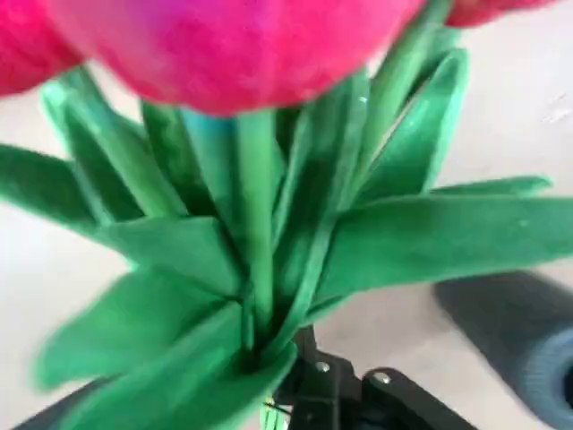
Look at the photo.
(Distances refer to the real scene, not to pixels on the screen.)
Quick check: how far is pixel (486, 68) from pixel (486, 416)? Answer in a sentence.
My estimate is 43.3cm.
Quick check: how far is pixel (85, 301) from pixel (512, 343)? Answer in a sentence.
My estimate is 49.0cm.
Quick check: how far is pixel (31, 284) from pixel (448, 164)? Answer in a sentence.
My estimate is 56.3cm.
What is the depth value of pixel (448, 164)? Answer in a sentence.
I'd estimate 40.5cm.
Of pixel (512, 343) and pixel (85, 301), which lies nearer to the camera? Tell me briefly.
Should be pixel (512, 343).
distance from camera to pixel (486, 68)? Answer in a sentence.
I'd estimate 38.7cm.
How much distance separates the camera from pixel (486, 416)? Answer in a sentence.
It's 44.8cm away.
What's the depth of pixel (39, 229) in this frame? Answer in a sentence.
Pixel (39, 229) sits about 45.6cm away.
